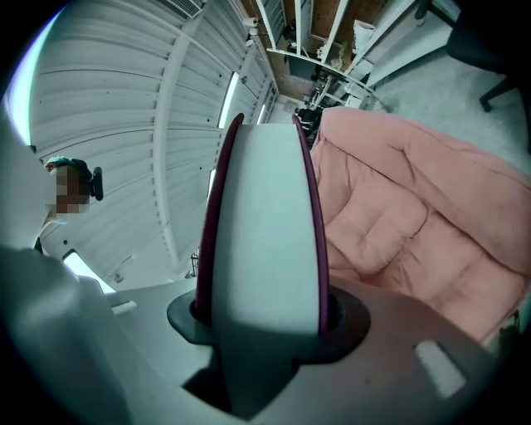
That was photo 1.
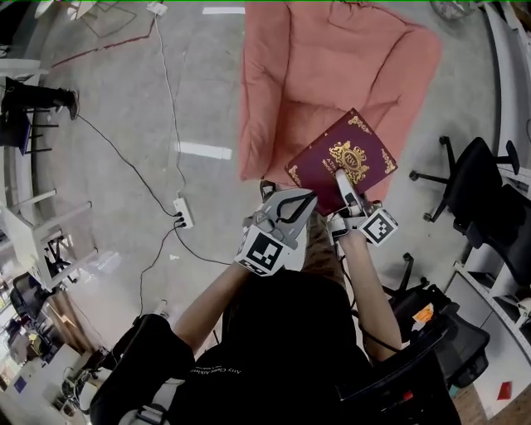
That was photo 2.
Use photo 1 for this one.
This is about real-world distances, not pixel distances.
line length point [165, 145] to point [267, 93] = 4.79 metres
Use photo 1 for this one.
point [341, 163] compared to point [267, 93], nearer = point [341, 163]
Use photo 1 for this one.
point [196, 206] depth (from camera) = 3.46 metres
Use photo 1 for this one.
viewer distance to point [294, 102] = 4.44 metres
